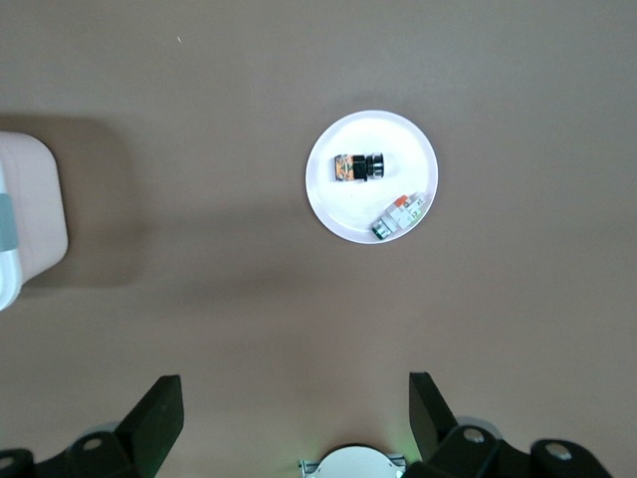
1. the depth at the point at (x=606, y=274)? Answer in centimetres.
58.4 cm
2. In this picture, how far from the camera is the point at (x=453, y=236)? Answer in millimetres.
574 mm
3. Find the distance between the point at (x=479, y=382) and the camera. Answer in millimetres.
634 mm
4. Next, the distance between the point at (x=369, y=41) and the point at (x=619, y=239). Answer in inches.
18.4 in
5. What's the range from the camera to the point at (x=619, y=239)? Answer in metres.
0.570 m
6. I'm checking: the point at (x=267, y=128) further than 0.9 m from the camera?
no
